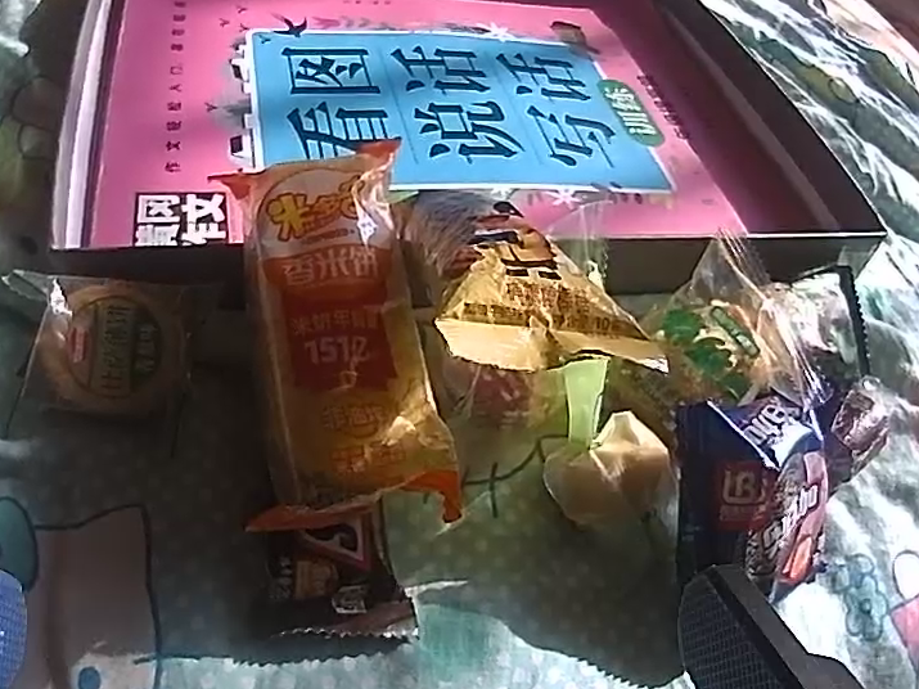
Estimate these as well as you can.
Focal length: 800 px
Left or right: which way does the long orange rice-cracker pack at pixel (339, 338) travel to reach the round cake at pixel (108, 345) in this shot?
Left

Is the width of the round cake at pixel (108, 345) larger than 4 in?
Nope

